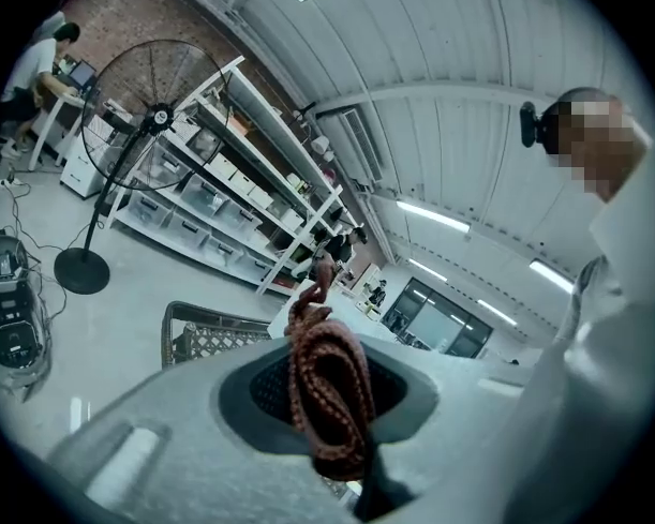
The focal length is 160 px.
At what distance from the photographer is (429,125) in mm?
1313

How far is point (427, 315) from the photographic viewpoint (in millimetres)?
5167

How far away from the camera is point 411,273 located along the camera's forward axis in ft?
18.969

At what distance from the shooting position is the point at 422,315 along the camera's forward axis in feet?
17.164

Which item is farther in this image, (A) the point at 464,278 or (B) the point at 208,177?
(A) the point at 464,278

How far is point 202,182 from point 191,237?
58.0cm

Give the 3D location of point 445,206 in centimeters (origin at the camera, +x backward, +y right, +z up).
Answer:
(-227.2, 197.1, 91.8)

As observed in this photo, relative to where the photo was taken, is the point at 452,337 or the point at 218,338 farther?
the point at 452,337

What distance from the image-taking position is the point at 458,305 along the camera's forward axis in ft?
15.564

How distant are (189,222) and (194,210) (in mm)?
133

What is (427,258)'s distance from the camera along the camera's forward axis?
13.536ft

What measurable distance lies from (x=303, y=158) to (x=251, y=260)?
1443 mm

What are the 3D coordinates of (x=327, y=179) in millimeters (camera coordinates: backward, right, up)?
(-2129, 1, 1168)

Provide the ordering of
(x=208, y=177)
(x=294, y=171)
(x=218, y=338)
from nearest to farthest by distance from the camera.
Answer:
(x=218, y=338), (x=208, y=177), (x=294, y=171)

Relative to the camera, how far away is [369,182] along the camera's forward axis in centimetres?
270.8

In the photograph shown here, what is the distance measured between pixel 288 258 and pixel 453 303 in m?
5.854

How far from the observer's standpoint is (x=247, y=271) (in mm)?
1962
